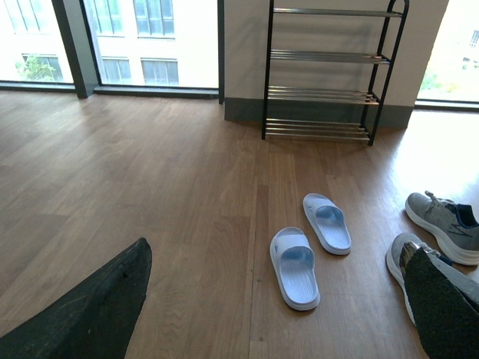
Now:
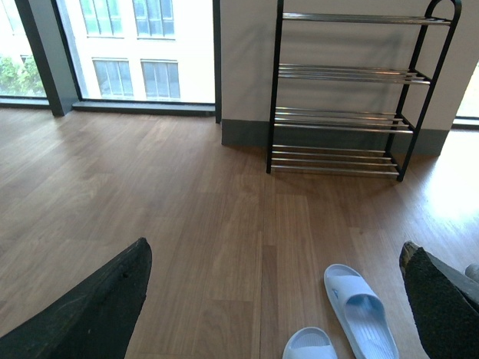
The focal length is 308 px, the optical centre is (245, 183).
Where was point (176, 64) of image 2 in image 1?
[175, 62]
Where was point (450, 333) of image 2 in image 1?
on the gripper
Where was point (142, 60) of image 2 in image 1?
[142, 59]
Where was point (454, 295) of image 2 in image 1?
on the gripper
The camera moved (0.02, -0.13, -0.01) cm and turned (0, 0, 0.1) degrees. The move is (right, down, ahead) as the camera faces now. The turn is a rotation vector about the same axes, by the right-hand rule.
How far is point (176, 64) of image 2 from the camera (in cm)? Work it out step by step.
In image 1: (175, 62)
Lens distortion: small
With the camera's turn undone = (175, 62) rotated by (0, 0, -0.1) degrees = (175, 62)
Parallax in y = 62 − 64 = -2 px, too small to triangulate
Depth ≈ 179.3 cm
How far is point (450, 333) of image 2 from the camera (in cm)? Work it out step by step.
In image 1: it moves with the camera, so can't triangulate
Depth ≈ 7.7 cm
